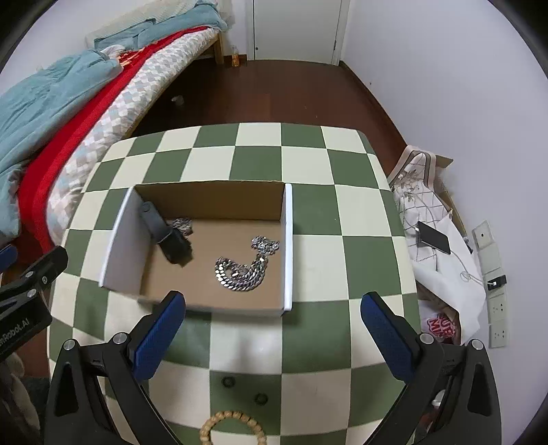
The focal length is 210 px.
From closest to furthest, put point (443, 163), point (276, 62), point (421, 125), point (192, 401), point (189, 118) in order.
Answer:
point (192, 401) < point (443, 163) < point (421, 125) < point (189, 118) < point (276, 62)

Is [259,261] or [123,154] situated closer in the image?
[259,261]

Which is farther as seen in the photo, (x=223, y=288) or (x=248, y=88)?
(x=248, y=88)

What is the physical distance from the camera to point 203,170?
0.294 metres

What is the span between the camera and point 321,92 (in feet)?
4.047

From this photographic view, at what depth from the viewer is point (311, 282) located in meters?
0.225

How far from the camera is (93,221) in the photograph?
25.2cm

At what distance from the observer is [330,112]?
1.105 m

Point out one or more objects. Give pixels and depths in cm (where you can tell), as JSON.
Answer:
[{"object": "silver chain", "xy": [243, 268]}, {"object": "green-and-cream checked table", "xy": [308, 161], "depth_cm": 30.5}, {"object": "open cardboard box", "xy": [288, 246], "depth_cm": 16.8}, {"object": "black watch", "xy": [170, 237], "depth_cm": 20.1}, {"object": "wooden bead bracelet", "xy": [233, 426]}, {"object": "phone", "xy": [433, 237], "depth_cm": 51.1}]

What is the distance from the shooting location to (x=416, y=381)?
0.140ft

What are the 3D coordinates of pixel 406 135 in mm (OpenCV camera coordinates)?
(723, -530, 887)

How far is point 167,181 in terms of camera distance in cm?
28.5

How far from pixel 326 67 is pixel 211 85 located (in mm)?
1133

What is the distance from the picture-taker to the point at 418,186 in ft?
1.957

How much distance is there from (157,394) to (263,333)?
149 mm

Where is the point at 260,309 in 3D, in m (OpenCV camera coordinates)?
(-0.009, 0.056, 0.148)

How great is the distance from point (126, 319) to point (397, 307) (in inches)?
12.86

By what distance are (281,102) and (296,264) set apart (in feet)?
4.051
